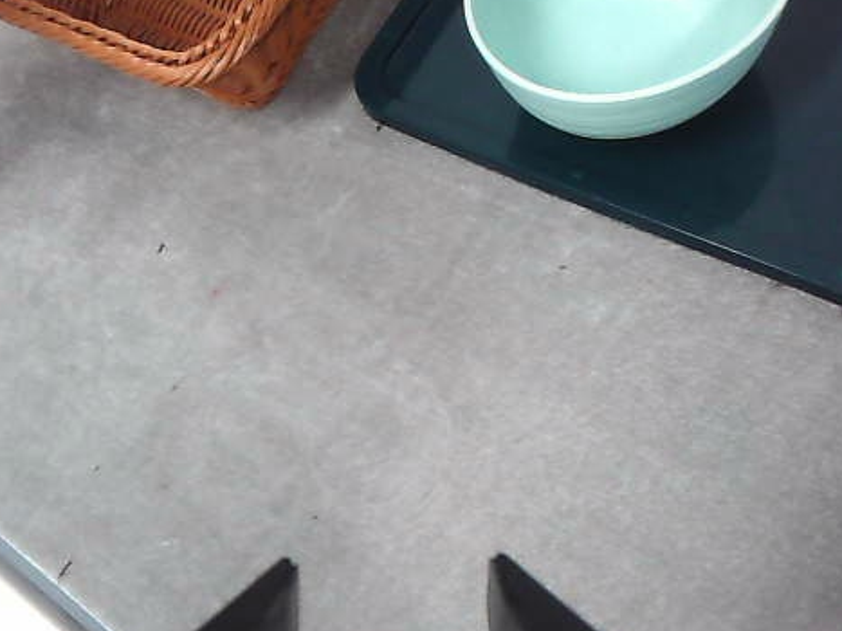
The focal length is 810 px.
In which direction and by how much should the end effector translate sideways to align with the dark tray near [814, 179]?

16.1 centimetres to the right

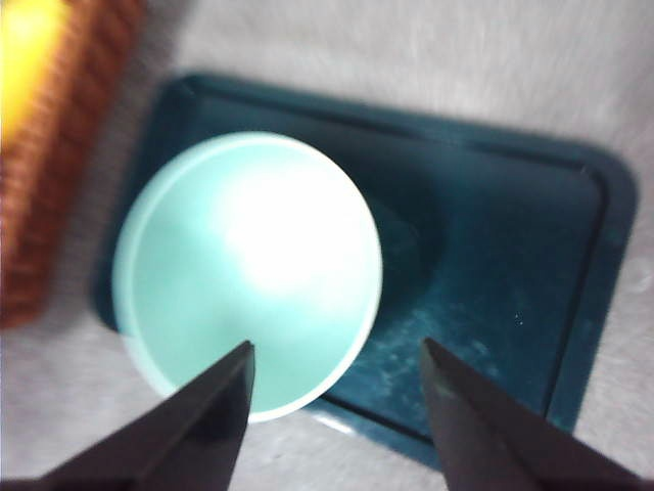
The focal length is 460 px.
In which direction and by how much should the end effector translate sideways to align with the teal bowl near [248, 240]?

4.8 centimetres to the left

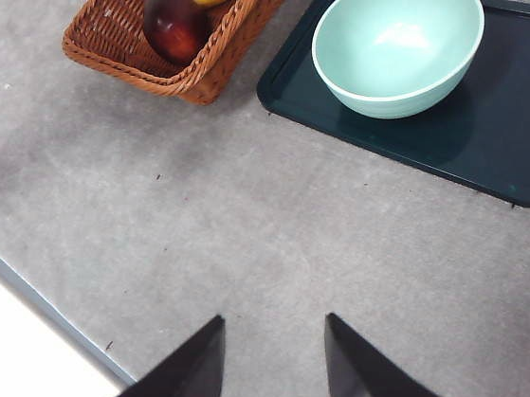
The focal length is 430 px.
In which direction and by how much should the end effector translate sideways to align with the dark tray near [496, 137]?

16.4 centimetres to the right

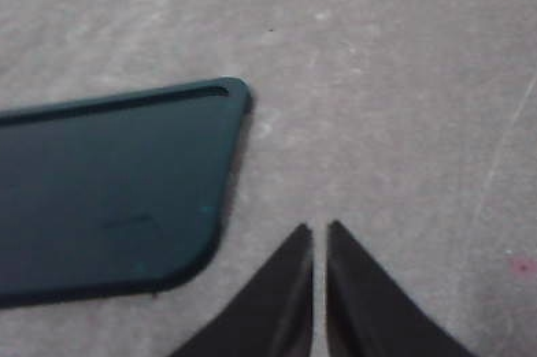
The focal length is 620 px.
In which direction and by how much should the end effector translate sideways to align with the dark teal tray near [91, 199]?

12.3 centimetres to the left

